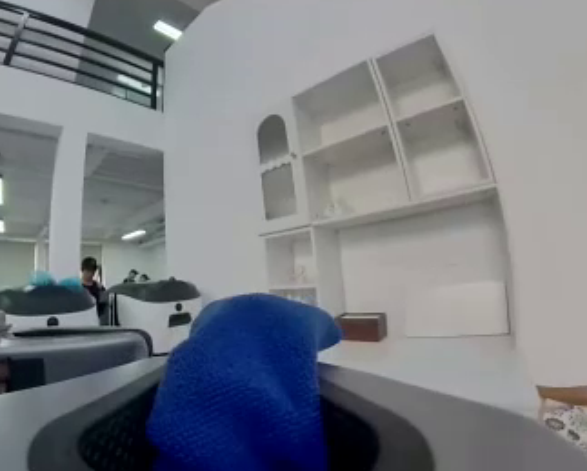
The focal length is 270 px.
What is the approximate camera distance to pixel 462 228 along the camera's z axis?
42.37 inches

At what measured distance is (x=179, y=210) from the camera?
2150 mm

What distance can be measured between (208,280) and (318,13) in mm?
1950

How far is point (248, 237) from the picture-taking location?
5.550ft

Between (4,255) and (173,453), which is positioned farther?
(4,255)

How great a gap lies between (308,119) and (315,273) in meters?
0.774

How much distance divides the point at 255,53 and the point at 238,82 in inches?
9.64

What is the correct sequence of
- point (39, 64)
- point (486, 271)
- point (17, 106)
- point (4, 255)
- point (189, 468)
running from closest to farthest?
point (189, 468)
point (486, 271)
point (17, 106)
point (39, 64)
point (4, 255)

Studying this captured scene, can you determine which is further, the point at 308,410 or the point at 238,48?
the point at 238,48

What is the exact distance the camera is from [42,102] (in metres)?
1.430

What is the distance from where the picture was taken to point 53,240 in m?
1.485

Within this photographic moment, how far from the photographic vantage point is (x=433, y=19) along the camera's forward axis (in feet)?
3.606

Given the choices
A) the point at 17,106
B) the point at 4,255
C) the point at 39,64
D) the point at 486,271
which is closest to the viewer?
the point at 486,271

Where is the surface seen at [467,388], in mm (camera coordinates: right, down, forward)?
(431, 363, 590)

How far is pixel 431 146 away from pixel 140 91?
278.9 cm

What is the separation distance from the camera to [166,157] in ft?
7.673

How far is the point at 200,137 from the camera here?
6.696ft

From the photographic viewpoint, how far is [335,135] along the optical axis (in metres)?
1.403

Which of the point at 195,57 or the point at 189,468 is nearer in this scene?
the point at 189,468

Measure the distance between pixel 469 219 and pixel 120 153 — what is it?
2.766 m

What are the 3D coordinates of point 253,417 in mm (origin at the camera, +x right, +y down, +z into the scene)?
(-9, 51, 70)

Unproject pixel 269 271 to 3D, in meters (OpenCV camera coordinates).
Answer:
(-0.111, 0.177, 1.323)

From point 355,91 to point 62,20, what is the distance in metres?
2.921
